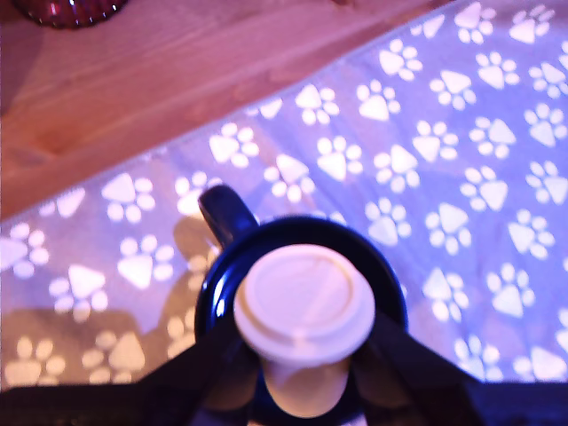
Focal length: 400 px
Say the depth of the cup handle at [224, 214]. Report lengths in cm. 17.6 centimeters
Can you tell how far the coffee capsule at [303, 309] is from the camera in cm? 9.7 centimeters
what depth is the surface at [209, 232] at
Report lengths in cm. 25.6 centimeters
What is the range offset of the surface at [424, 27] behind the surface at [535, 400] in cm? 26.5 centimeters
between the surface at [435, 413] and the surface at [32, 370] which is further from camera The surface at [32, 370]
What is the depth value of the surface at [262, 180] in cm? 27.1 centimeters
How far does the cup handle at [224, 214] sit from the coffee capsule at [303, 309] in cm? 8.9 centimeters
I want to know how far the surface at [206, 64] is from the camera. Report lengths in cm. 29.7 centimeters
